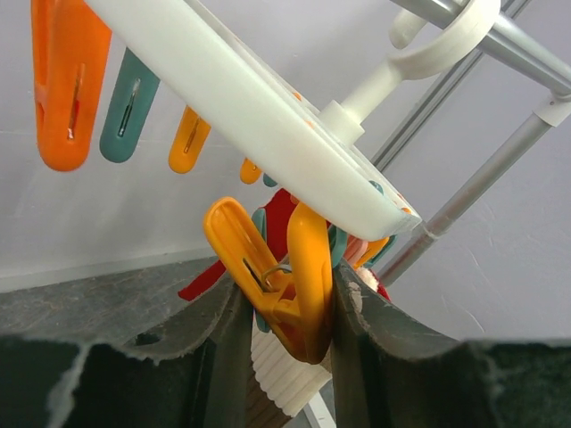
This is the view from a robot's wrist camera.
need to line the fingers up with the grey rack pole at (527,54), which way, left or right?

Right

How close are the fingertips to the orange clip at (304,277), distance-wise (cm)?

4.7cm

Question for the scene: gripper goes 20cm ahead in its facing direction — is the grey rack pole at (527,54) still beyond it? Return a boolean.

False

